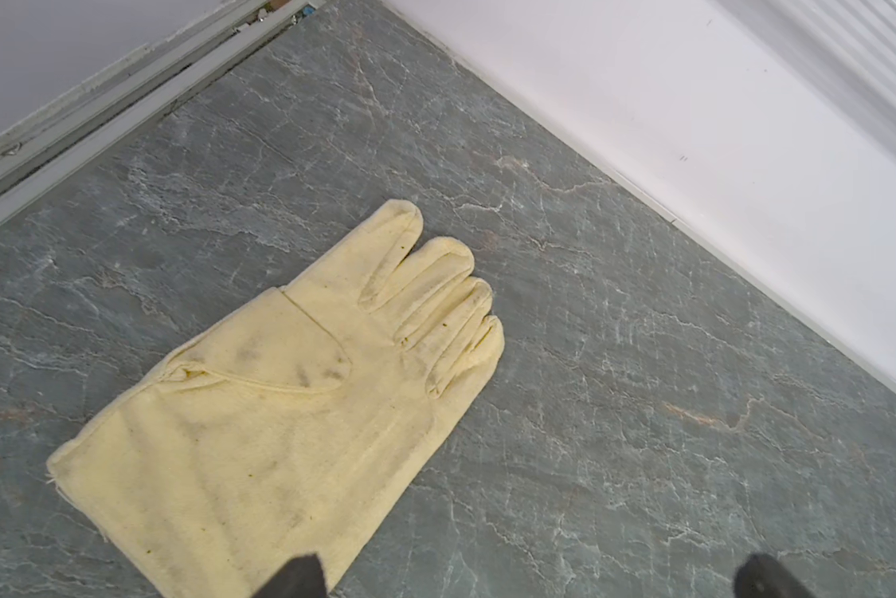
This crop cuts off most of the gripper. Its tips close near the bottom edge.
how far do the fingers have to go forward to get to the cream glove at x=278, y=426
Measure in centimeters.
16.3
Which way, and how far, should the hand shift sideways to be centered on the cream glove at x=278, y=426? Measure in centimeters. Positive means right.
-12.9
